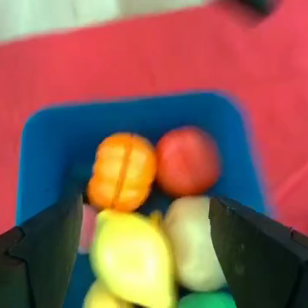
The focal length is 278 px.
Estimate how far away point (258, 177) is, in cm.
14.2
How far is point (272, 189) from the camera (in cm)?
19.9
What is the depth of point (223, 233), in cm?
9.0
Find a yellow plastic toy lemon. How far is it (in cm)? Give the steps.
Position in the image: (132, 252)
Edges: (90, 258), (173, 258)
Size in pixels = 173 - 90 = 83 px
True size ≈ 4.6 cm
Distance from the camera = focal length · true size / size in pixels = 278 · 4.6 / 83 = 15.4 cm
